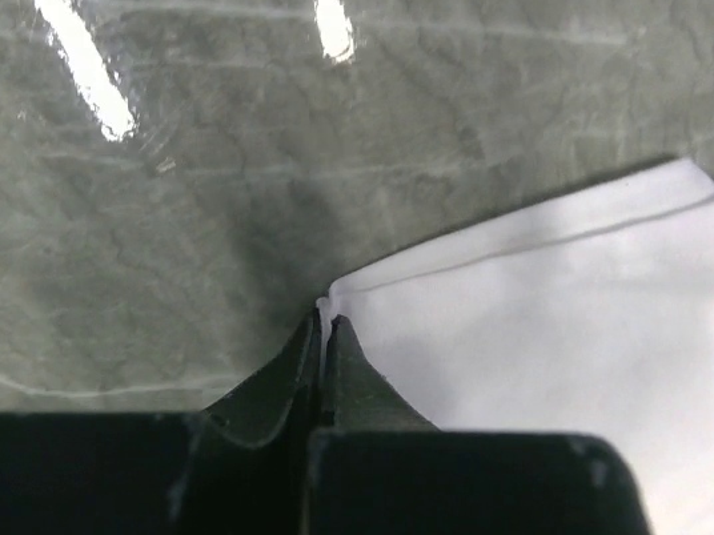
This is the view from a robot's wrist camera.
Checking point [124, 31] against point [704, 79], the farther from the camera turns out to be point [704, 79].
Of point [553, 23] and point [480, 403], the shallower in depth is point [553, 23].
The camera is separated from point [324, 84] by 0.127 meters.
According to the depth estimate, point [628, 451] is 0.198 meters from the camera.
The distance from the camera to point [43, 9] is 0.110 meters.
